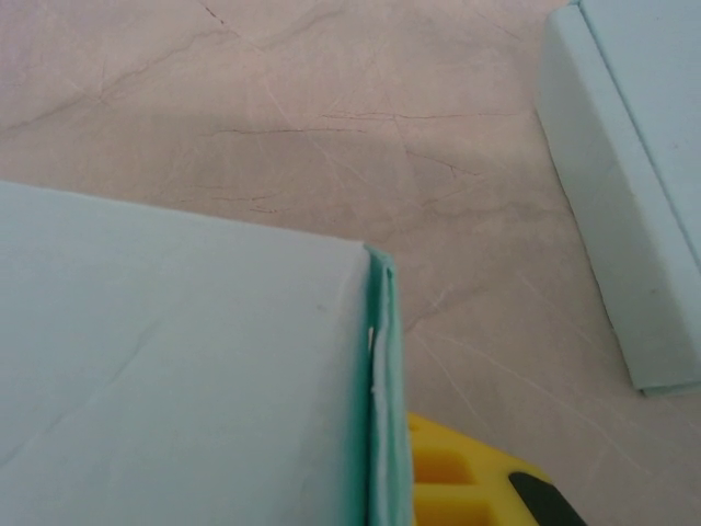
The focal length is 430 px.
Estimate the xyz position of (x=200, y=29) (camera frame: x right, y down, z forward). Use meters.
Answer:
(-0.071, -0.115, 0.209)

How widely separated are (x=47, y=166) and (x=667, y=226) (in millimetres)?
241

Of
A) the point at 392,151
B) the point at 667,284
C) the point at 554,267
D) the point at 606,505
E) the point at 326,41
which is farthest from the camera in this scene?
the point at 326,41

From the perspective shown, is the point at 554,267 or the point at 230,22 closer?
the point at 554,267

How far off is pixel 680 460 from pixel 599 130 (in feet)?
0.290

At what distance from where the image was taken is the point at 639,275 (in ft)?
0.330

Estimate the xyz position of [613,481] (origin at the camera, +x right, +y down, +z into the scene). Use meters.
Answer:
(0.072, 0.058, 0.114)

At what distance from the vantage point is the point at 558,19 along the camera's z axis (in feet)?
0.378

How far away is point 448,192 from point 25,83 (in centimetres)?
23.0

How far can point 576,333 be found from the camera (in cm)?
12.7

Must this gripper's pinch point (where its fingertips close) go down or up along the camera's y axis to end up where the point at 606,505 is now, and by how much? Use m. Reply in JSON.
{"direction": "down", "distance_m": 0.029}

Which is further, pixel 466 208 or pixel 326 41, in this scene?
pixel 326 41

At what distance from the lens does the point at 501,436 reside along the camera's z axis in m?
0.123

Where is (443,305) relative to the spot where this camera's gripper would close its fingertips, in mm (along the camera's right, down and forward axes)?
(30, -22, 46)

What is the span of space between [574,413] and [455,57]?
13.5 cm

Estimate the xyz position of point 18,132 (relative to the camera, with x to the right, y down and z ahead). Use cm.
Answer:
(-16.6, -6.7, 21.6)

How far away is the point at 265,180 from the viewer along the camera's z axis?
0.171 meters

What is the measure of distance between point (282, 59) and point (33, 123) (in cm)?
13.3

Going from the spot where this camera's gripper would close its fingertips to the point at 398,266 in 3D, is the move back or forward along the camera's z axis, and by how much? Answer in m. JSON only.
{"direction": "forward", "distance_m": 0.054}

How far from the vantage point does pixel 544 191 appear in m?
0.144

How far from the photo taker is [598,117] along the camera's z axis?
0.104 meters

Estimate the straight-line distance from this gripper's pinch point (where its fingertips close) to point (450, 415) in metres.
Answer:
0.048

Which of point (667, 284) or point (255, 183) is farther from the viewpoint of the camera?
point (255, 183)

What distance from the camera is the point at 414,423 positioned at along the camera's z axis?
0.080m

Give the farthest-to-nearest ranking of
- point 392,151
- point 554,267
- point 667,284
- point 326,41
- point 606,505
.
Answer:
point 326,41
point 392,151
point 554,267
point 606,505
point 667,284

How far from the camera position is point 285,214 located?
0.538ft

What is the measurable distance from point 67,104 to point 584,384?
0.255 metres
